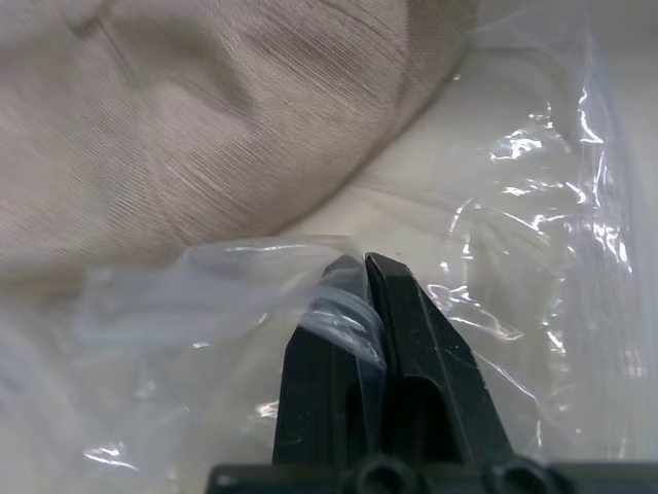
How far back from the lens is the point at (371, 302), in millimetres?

77 mm from the camera.

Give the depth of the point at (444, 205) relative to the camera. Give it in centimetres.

Somewhere near 11.5 cm.

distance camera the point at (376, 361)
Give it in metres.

About 0.066 m.

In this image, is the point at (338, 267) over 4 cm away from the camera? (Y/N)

Y.

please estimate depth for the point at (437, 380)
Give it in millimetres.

It's about 61 mm away.

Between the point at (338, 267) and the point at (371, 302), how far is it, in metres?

Close to 0.012 m.

